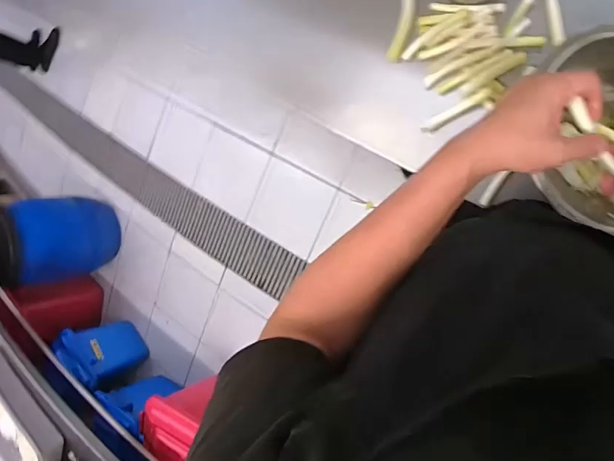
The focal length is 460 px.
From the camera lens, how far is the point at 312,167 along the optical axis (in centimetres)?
166.7

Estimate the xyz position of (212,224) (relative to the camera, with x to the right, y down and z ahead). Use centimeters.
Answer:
(-39.7, -2.2, 188.2)

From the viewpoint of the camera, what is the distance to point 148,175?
1989 mm

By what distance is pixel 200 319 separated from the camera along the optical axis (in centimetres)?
198.2

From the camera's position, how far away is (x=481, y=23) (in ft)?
1.798

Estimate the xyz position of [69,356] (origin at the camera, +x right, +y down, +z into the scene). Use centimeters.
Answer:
(-105.3, 57.9, 176.9)

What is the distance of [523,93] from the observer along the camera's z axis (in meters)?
0.337

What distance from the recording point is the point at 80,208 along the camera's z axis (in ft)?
6.363

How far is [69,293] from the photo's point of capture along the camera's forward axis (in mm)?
1873

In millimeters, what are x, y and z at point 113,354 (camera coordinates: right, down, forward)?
(-912, 599, 1959)

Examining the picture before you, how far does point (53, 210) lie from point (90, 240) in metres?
0.263

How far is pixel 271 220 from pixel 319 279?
1401 millimetres

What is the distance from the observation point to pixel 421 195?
37.8 cm

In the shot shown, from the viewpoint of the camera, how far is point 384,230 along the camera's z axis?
382 mm
